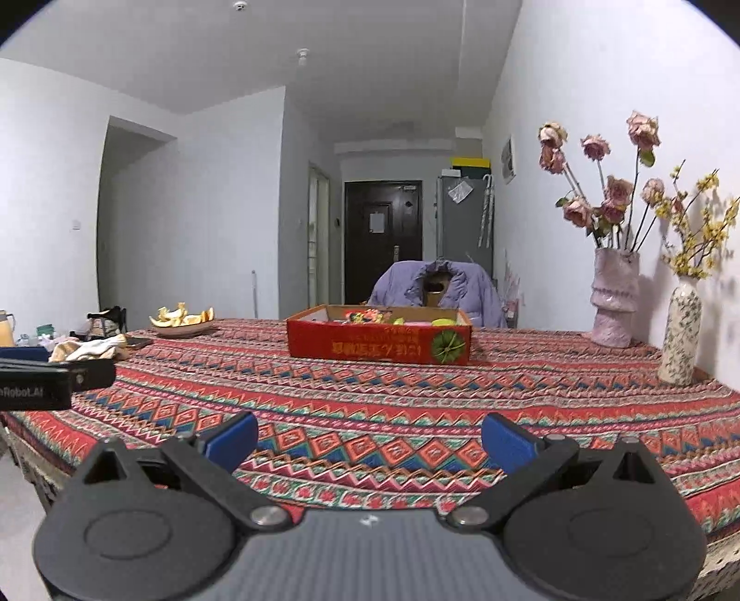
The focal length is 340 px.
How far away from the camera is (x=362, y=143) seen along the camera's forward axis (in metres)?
4.382

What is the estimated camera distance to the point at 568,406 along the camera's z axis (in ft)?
1.279

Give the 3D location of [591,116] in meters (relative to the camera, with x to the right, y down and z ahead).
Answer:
(0.779, -0.776, 0.852)

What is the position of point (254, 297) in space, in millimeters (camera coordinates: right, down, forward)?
(-1130, -347, 3140)

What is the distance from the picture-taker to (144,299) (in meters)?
3.360

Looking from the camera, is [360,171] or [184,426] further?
[360,171]

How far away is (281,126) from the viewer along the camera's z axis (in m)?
2.741

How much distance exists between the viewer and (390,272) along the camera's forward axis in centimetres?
159.5

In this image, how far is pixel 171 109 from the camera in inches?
104.63

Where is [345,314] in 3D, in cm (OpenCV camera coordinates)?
(-6.4, -4.8, 81.9)

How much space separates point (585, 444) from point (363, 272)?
495.4 centimetres

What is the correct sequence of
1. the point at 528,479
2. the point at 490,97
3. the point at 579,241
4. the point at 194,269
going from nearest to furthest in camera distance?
the point at 528,479 → the point at 579,241 → the point at 490,97 → the point at 194,269

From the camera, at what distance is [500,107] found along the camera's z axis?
2.260m

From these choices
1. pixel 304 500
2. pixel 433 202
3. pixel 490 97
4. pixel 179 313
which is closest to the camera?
pixel 304 500

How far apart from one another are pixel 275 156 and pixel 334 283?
2282mm

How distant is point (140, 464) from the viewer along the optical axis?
0.071m

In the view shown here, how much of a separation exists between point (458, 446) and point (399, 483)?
8.6 cm

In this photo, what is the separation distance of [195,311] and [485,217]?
3.083 metres

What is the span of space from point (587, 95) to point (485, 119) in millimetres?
2695

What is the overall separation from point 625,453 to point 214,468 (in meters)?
0.104

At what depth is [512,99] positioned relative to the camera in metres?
1.886

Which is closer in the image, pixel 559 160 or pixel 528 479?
pixel 528 479

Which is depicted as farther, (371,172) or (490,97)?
(371,172)
